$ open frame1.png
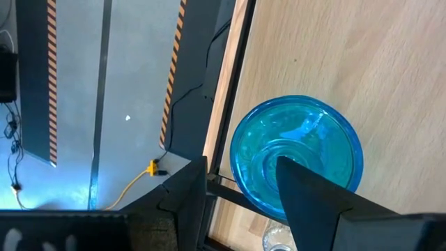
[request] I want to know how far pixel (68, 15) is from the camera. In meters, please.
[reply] 1.65 meters, roughly.
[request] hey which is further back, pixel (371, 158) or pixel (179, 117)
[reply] Pixel (179, 117) is further away.
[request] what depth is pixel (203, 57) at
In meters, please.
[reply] 1.25 meters, roughly.
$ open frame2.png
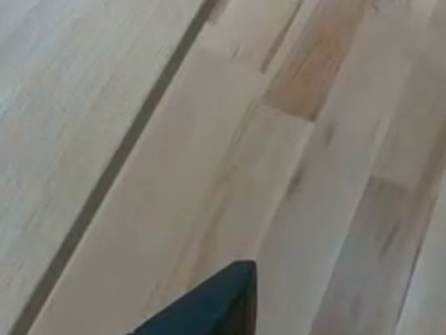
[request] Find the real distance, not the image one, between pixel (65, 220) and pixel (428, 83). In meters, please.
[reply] Roughly 0.28 meters in a straight line.
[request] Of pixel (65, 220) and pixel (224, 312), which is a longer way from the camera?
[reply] pixel (65, 220)
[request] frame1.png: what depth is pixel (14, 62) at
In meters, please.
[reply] Close to 2.01 meters.
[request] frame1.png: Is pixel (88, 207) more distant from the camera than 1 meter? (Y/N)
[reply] Y
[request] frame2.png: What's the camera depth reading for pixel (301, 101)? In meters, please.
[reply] 0.38 meters, roughly.
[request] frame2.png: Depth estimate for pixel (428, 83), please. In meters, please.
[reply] I'd say 0.38 meters.
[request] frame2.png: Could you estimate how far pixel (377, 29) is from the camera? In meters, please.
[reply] Somewhere near 0.40 meters.
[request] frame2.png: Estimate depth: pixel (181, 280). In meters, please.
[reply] 0.33 meters from the camera.
